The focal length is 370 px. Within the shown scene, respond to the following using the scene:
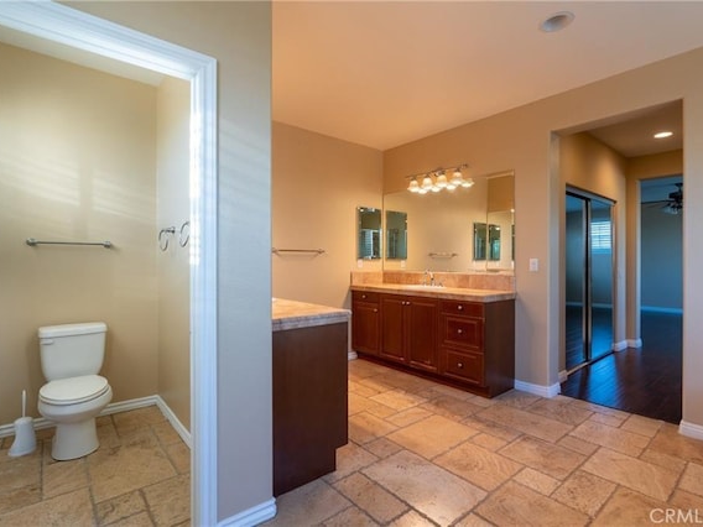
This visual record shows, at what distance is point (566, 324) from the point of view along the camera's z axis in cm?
411

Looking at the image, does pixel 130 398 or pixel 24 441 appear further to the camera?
pixel 130 398

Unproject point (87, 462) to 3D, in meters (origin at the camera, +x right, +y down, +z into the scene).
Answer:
(-1.60, 1.21, 2.21)

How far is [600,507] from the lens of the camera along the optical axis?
1.83 m

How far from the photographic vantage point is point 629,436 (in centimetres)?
258

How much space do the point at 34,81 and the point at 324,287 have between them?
3038 mm

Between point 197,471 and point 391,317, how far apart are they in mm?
2733

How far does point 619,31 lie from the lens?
92.1 inches

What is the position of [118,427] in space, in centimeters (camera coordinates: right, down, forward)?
(-170, 120, 266)

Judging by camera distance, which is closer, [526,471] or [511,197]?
[526,471]

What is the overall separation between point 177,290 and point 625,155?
565cm

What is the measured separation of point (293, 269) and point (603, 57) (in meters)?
3.21

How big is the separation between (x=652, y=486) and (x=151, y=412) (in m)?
3.36

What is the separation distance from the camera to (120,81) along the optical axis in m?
2.92

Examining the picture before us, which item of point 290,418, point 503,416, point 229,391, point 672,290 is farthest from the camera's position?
point 672,290

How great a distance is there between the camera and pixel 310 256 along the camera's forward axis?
13.7 feet

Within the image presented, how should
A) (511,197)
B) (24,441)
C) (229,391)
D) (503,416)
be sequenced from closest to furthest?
(229,391) → (24,441) → (503,416) → (511,197)

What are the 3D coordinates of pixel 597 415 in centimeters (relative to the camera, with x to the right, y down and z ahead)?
(195, 120, 293)

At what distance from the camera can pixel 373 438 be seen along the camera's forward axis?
2.52m

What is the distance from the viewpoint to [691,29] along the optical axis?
2314mm

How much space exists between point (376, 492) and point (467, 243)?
2.88m

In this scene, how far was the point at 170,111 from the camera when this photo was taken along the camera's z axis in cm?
276

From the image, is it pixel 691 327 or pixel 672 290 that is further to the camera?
pixel 672 290
